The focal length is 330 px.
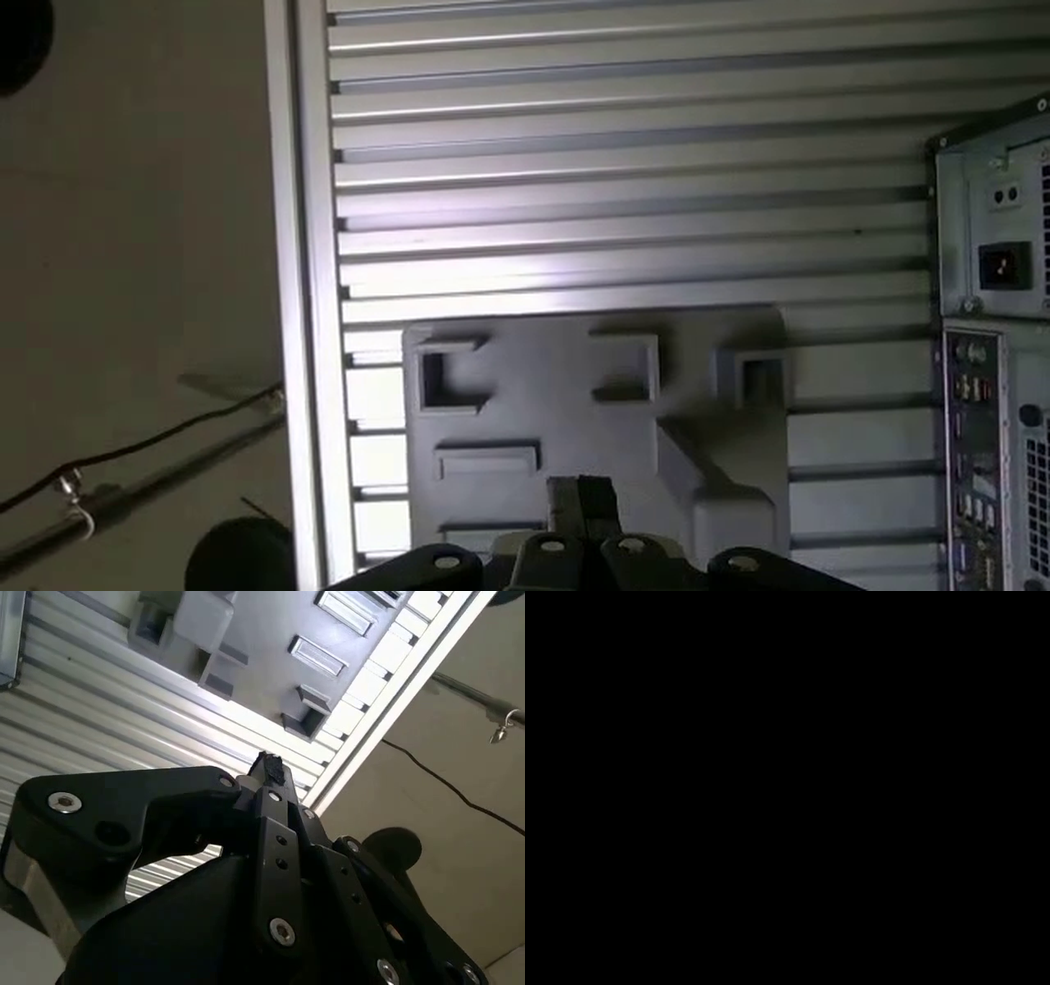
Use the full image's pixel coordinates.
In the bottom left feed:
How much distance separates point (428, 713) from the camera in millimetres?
1193

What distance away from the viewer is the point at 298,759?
0.391 m

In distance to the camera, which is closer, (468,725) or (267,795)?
(267,795)

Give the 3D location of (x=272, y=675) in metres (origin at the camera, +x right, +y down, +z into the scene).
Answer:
(0.011, -0.114, 0.329)

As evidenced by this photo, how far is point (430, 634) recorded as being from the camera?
0.318 m

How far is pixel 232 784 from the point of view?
0.372 ft

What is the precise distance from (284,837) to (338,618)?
272 mm

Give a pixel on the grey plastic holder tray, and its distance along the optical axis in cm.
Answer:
(271, 624), 30.3 cm

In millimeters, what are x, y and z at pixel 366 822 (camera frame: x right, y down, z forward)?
(473, 160, 1465)

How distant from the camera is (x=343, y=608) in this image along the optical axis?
0.292 metres

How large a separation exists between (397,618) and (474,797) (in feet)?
4.545

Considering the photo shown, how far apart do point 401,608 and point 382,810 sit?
123.3cm

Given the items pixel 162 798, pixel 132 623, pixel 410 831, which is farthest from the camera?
pixel 410 831

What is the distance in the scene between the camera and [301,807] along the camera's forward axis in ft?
0.414

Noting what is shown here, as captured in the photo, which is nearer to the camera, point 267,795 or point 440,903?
point 267,795

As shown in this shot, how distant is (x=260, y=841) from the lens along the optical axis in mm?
87

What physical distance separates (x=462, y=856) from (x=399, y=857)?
350mm

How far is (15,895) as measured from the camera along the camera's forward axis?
0.250 ft
